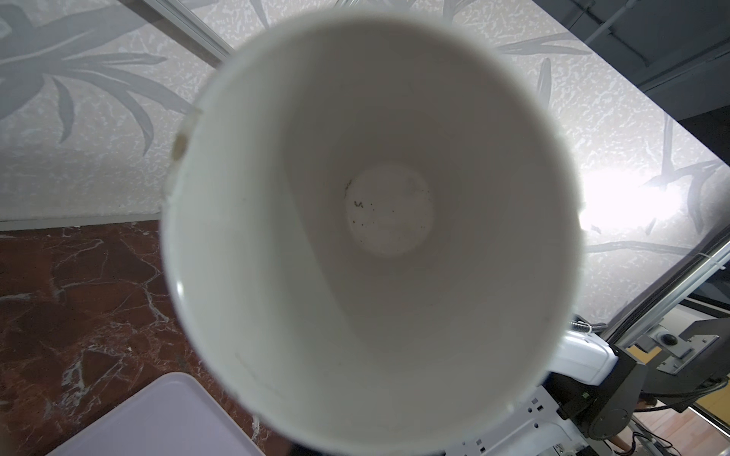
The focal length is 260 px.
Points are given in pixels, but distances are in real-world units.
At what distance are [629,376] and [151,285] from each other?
0.730 meters

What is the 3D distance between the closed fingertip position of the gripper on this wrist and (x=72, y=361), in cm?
43.8

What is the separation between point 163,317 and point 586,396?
65.3 cm

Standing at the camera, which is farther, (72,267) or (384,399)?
(72,267)

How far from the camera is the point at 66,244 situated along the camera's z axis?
1.358 ft

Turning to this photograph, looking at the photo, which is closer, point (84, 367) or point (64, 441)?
point (64, 441)

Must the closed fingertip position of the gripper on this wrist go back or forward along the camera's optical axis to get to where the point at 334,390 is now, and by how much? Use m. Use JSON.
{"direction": "back", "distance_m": 0.030}

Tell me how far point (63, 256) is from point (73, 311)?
0.332 feet

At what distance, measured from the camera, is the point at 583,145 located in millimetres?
623

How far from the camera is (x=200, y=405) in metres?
0.374

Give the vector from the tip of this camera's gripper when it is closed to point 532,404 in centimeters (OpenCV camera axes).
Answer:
(25.2, 19.7, 28.7)

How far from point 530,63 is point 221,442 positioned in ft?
3.055

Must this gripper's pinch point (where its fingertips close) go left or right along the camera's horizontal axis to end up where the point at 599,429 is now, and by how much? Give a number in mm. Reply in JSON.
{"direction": "right", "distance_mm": 313}

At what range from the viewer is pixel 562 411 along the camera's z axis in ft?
1.161

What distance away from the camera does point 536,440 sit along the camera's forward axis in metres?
0.363

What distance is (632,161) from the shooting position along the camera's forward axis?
608 mm

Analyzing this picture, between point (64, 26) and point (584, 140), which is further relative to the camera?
point (584, 140)

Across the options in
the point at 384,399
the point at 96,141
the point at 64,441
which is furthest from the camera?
the point at 96,141

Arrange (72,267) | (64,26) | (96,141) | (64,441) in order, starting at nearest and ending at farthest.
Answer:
(64,441) < (64,26) < (72,267) < (96,141)

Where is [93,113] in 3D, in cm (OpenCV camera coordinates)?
(-42.8, -16.8, 40.5)

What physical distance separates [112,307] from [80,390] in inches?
4.79

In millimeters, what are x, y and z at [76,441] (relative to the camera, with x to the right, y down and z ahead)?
(-303, 211, 269)

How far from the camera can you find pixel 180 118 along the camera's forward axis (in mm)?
530

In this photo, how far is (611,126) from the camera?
60.8 cm

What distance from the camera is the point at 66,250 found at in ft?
1.336

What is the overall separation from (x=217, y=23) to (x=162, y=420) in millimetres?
594

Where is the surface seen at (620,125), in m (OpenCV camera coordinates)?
(0.608, -0.224, 0.605)
